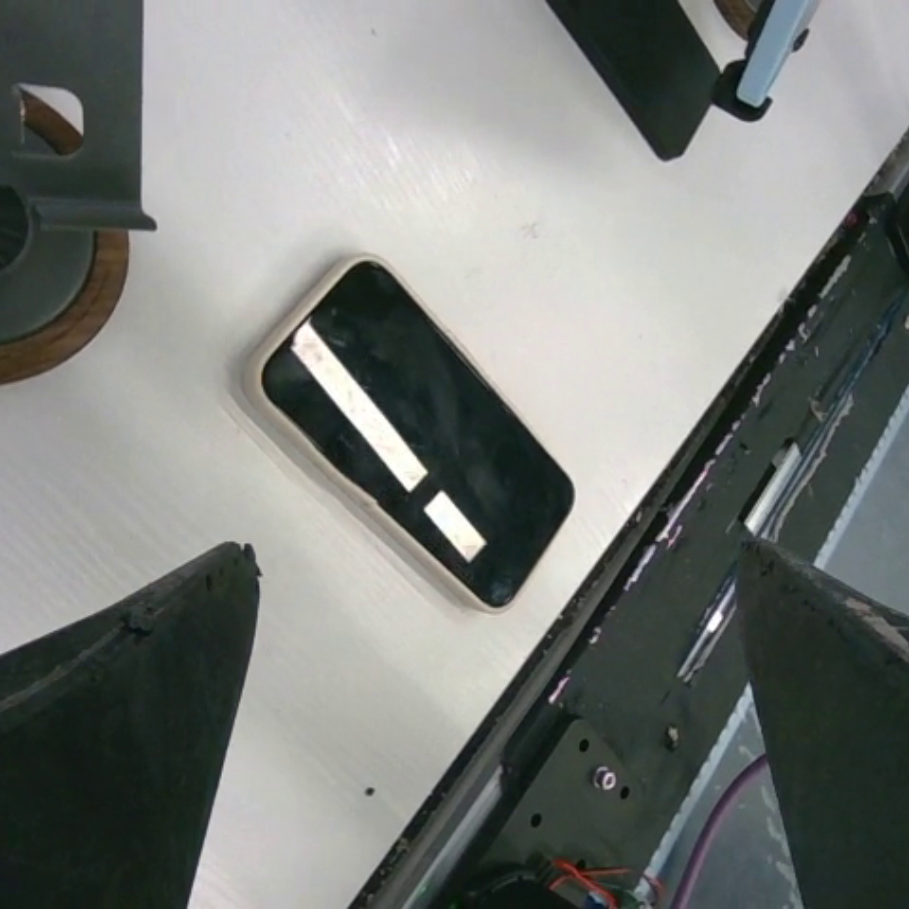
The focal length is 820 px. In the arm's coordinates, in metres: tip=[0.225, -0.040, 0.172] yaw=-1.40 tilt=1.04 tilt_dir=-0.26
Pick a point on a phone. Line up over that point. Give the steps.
Phone: pixel (372, 392)
Spot straight below the gripper: (220, 519)
Offset right in the image ~ 0.054 m
Offset up in the image ~ 0.047 m
Image right, in the arm's axes = (cos(yaw), sin(yaw)) = (cos(-1.40), sin(-1.40)) = (0.170, -0.985)
Image up, in the arm's axes = (-sin(yaw), cos(yaw)) = (0.985, 0.170)
Move = offset right * image right + offset up * image up = 0.054 * (0.170, -0.985) + 0.047 * (0.985, 0.170) = (0.055, -0.045) m
Target = tip + move = (0.225, -0.040) + (0.055, -0.045) = (0.280, -0.085) m
Length of the move = sqrt(0.055**2 + (-0.045)**2) = 0.071 m
Lined up already (within 0.02 m)? 0.071 >= 0.02, so no
